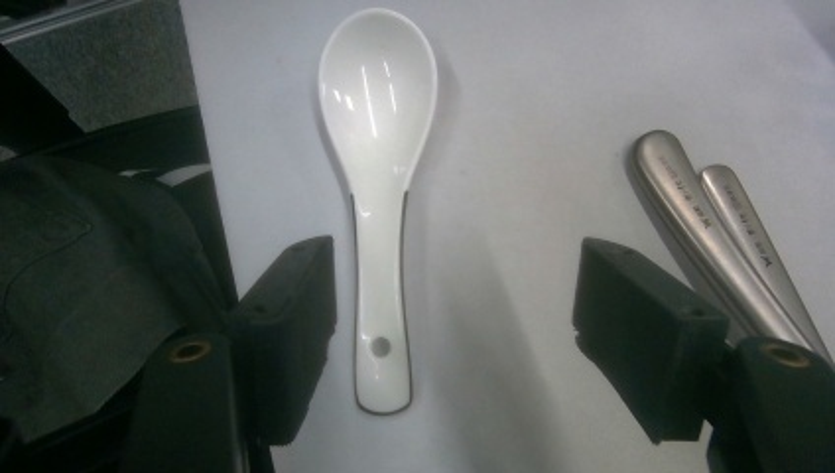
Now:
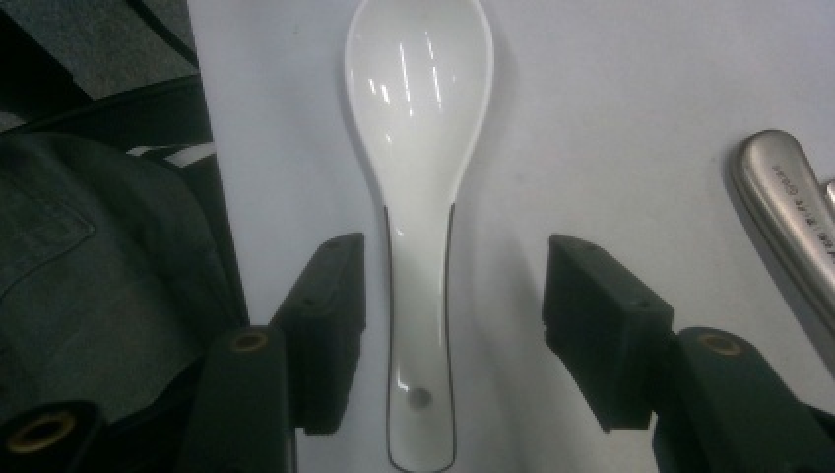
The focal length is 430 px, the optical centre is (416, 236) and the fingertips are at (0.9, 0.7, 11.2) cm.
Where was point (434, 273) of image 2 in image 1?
[392, 245]
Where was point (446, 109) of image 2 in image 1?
[400, 116]
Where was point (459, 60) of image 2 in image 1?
[411, 79]
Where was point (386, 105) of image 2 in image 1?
[350, 111]
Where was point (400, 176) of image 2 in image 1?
[363, 167]
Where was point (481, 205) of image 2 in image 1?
[432, 196]
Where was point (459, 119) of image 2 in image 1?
[412, 123]
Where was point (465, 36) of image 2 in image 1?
[415, 61]
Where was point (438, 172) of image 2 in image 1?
[394, 165]
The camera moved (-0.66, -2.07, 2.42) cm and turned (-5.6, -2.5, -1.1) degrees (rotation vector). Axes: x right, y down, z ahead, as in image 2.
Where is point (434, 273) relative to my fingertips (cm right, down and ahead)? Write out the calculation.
Same point in image 1: (392, 245)
Lens distortion: small
With the camera's turn undone = (392, 245) rotated by (5.6, 2.5, 1.1) degrees = (411, 203)
Shift in y = 203 − 273 = -70 px
Pixels from centre = 203 − 236 = -33 px
Depth = (focal length × move down − pixels from centre × move ahead) / shift = (430 × (-2.07) − (-33) × 2.42) / (-70) = (-890.1 − (-79.86)) / (-70) = -810.24 / (-70) = 11.6 cm
Right of the camera = (x − centre x) × depth / focal length = (434 − 416) × 11.6 / 430 = 0.5 cm
Down from the camera = (y − centre y) × depth / focal length = (273 − 236) × 11.6 / 430 = 1.0 cm
Offset = (right, down, depth) − fingertips = (0.5, 1.0, 11.6) − (0.9, 0.7, 11.2) = (-0.4, 0.3, 0.4) cm
Would the fingertips close on that exact spot? yes
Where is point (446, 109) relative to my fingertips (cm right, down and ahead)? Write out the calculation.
Same point in image 1: (400, 116)
Lens distortion: small
With the camera's turn undone = (400, 116) rotated by (5.6, 2.5, 1.1) degrees = (421, 69)
Shift in y = 69 − 109 = -40 px
Pixels from centre = 69 − 236 = -167 px
Depth = (focal length × move down − pixels from centre × move ahead) / shift = (430 × (-2.07) − (-167) × 2.42) / (-40) = (-890.1 − (-404.14)) / (-40) = -485.96 / (-40) = 12.1 cm
Right of the camera = (x − centre x) × depth / focal length = (446 − 416) × 12.1 / 430 = 0.8 cm
Down from the camera = (y − centre y) × depth / focal length = (109 − 236) × 12.1 / 430 = -3.6 cm
Offset = (right, down, depth) − fingertips = (0.8, -3.6, 12.1) − (0.9, 0.7, 11.2) = (-0.1, -4.3, 0.9) cm
Would the fingertips close on that exact spot? no
